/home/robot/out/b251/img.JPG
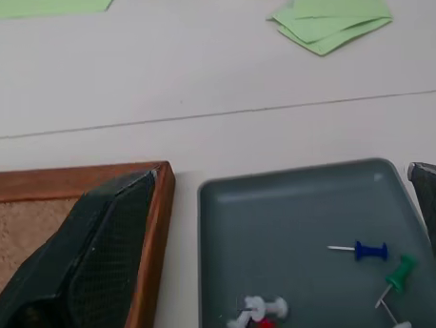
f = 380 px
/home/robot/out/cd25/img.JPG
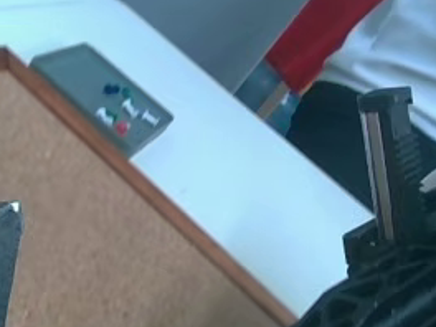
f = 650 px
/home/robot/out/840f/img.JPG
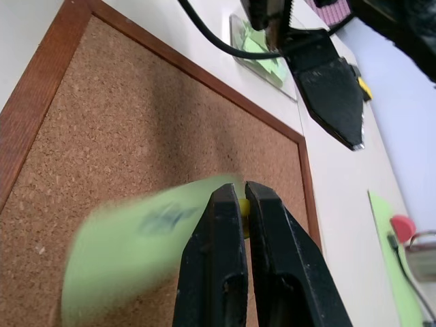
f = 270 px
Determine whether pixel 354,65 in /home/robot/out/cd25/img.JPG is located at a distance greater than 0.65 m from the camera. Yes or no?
Yes.
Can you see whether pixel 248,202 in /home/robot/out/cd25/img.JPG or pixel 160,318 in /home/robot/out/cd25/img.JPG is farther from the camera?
Pixel 248,202 in /home/robot/out/cd25/img.JPG.
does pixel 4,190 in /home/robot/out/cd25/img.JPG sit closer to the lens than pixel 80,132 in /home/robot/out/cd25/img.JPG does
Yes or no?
Yes.
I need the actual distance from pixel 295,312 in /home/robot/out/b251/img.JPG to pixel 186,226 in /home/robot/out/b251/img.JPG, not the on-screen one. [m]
0.066 m.
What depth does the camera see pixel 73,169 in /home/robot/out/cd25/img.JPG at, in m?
0.341 m.
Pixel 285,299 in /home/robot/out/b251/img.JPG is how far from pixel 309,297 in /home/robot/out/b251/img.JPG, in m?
0.010 m.
